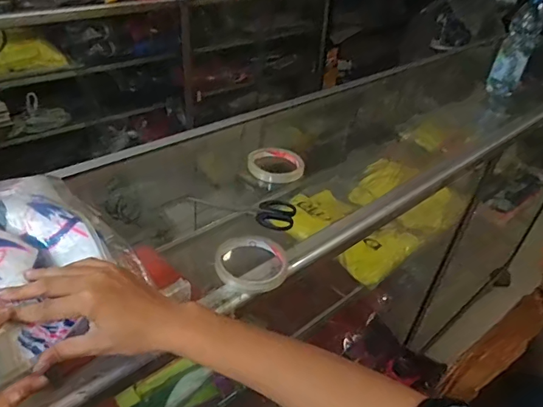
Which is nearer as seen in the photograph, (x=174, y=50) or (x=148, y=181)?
(x=174, y=50)

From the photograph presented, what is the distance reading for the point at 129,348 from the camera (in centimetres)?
36.9

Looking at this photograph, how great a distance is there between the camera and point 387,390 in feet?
1.240

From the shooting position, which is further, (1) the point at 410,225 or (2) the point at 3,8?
(2) the point at 3,8

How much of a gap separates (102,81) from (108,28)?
232 millimetres

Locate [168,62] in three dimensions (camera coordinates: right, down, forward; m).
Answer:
(-0.482, -0.662, 2.052)

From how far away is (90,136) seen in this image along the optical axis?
2.037 metres

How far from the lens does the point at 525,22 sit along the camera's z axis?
120.4 cm

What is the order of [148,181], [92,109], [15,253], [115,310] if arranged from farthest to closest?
[148,181]
[92,109]
[15,253]
[115,310]

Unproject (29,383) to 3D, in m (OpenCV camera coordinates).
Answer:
(-0.195, 0.146, 0.346)

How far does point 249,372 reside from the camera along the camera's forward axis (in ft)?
1.258

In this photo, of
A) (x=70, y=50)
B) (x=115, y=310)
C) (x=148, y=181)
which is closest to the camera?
(x=115, y=310)

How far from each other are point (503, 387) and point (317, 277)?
1.695 ft

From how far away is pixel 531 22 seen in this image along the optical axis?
3.827 ft

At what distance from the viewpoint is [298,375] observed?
1.259ft

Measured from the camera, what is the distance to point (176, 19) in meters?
1.930

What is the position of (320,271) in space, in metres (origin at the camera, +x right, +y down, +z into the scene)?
(0.109, 0.153, 1.010)

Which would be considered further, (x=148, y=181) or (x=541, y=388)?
(x=148, y=181)

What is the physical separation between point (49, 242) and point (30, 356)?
12.1 cm

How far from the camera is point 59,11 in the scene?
168.7 cm

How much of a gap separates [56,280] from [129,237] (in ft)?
7.305

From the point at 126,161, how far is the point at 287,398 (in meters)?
2.231

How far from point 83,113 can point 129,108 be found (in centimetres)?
24.9
